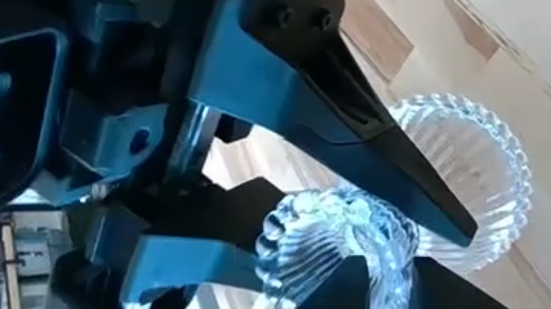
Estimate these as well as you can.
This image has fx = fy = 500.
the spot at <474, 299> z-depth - 7.7 cm
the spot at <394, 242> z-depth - 11.6 cm
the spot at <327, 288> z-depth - 8.6 cm
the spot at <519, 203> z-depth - 13.5 cm
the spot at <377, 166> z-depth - 11.3 cm
